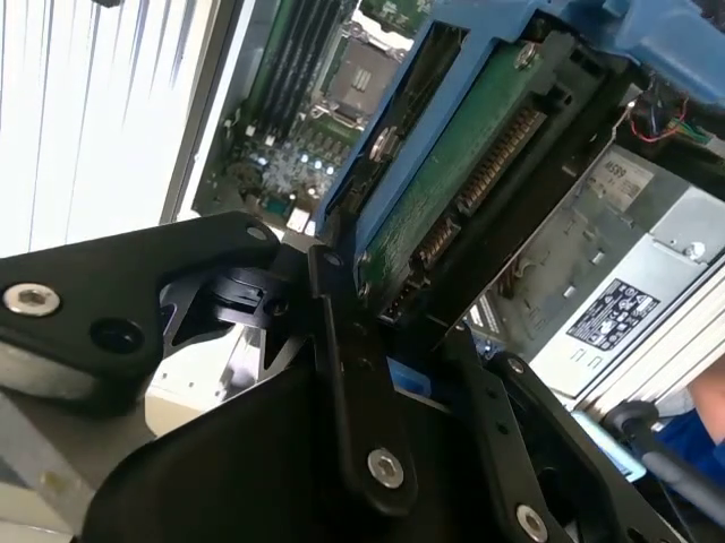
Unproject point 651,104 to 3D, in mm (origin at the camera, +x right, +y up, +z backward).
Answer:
(255, 144, -388)

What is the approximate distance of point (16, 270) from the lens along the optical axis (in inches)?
2.68

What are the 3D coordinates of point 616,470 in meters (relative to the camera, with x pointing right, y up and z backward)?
(0.054, -0.043, -0.094)

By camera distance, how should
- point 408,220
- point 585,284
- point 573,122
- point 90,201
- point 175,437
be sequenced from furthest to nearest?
point 90,201 → point 585,284 → point 408,220 → point 573,122 → point 175,437

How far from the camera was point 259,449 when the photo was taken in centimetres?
6.8

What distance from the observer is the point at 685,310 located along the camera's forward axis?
382 mm

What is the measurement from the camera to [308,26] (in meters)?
0.408

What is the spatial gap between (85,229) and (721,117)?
25.90 inches

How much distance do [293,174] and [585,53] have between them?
415mm

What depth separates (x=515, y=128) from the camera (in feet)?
0.306

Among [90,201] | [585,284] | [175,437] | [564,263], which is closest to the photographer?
[175,437]

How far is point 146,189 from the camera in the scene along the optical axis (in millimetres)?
517

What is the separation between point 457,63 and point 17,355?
11.1 cm

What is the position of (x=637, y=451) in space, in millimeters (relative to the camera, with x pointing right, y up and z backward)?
(410, -271, -658)

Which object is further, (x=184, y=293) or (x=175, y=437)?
(x=184, y=293)

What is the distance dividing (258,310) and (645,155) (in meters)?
0.445

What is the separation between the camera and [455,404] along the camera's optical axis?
9.9cm

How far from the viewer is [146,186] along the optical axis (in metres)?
0.515

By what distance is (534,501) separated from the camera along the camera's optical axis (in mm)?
75

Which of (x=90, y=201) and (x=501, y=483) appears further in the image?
(x=90, y=201)

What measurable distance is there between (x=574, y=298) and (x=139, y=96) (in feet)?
1.566

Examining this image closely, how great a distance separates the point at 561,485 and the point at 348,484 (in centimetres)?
5.8
